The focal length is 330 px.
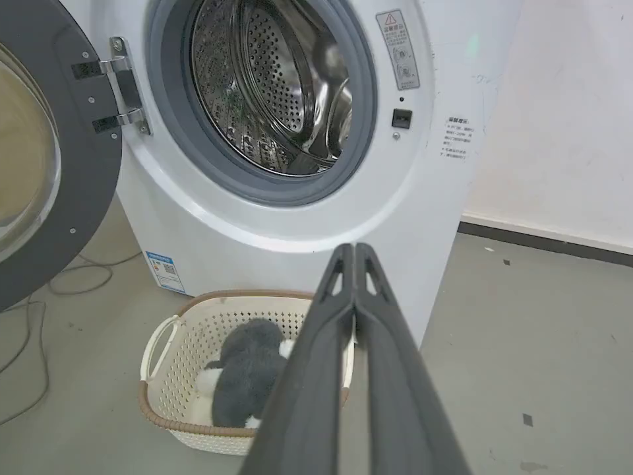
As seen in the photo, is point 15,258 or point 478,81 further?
point 15,258

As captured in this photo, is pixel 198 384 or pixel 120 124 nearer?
pixel 120 124

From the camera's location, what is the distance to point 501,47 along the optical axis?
0.289 metres

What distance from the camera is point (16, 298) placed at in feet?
1.530

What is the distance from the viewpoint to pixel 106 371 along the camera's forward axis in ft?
2.169

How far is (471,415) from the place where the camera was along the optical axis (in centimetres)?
55.8

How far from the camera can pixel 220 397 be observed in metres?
0.493

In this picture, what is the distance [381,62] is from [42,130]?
392mm

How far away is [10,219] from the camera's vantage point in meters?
0.391

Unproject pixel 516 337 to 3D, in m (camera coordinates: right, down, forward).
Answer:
(0.452, 0.227, 0.685)

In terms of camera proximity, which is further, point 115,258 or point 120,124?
point 115,258

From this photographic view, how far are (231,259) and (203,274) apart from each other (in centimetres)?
10.5

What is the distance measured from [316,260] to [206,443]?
12.18 inches

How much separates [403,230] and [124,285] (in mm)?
741

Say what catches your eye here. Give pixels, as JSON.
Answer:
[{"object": "loose cable", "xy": [7, 369]}]

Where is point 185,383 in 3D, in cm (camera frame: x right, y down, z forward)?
(-22.2, 25.0, 57.0)

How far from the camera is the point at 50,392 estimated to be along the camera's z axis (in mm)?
629

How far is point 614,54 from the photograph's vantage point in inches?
23.93
